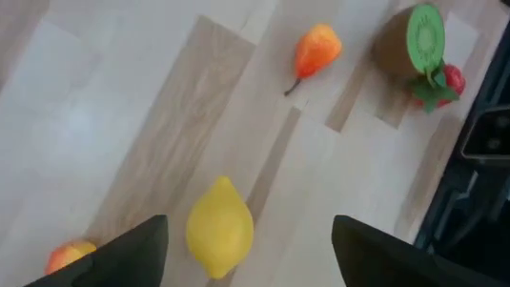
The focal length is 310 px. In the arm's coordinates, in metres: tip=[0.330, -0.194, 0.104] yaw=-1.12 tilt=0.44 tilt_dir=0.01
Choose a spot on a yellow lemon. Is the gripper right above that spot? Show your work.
Yellow lemon: at (218, 227)
Where the gripper would land: (219, 212)
Gap right in the image ≈ -0.001 m
Gap up in the image ≈ -0.009 m
Image right, in the arm's axes = (cos(yaw), sin(yaw)) = (cos(-1.12), sin(-1.12)) = (0.436, -0.900)
Image up, in the arm's axes = (-sin(yaw), cos(yaw)) = (0.900, 0.436)
Move = gap right * image right + gap up * image up = -0.001 * (0.436, -0.900) + (-0.009) * (0.900, 0.436) = (-0.009, -0.003) m
Target = tip + move = (0.330, -0.194) + (-0.009, -0.003) = (0.321, -0.197) m
Distance to move = sqrt((-0.009)^2 + (-0.003)^2) = 0.009 m
Lined up (within 0.02 m)? 0.009 < 0.02, so yes
